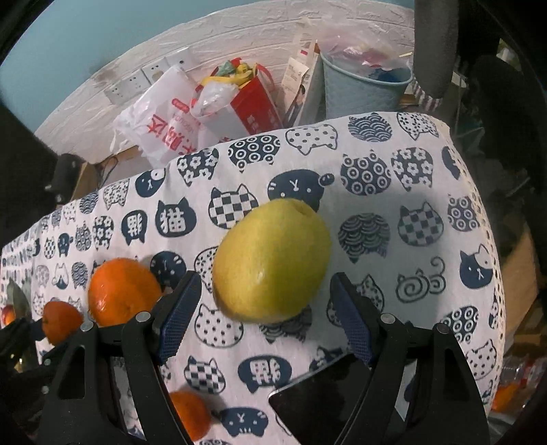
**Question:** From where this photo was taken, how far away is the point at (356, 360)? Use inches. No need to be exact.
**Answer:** It's 4 inches away.

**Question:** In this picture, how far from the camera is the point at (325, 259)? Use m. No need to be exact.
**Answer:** Depth: 0.10 metres.

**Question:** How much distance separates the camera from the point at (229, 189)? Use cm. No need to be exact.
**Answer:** Close to 16 centimetres.

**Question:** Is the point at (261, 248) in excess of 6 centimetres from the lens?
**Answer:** yes

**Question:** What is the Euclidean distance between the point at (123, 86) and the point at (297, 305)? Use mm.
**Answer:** ~778 millimetres

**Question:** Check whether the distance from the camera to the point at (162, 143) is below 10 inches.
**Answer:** no

